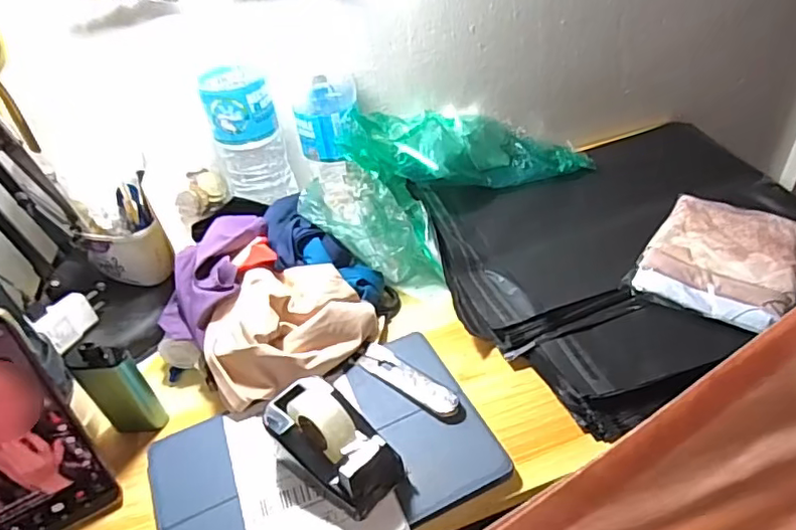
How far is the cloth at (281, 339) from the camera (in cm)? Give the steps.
Endpoints: (213, 381), (374, 307)
True size ≈ 14.9 cm
Apparent size = √((374 − 213)² + (381 − 307)²) = 177 px
Focal length ≈ 580 px
Distance = focal length × true size / apparent size = 580 × 14.9 / 177 = 48.8 cm
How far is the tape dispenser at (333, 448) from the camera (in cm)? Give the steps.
Endpoints: (277, 394), (382, 499)
True size ≈ 10.5 cm
Apparent size = √((382 − 277)² + (499 − 394)²) = 148 px
Distance = focal length × true size / apparent size = 580 × 10.5 / 148 = 41.1 cm
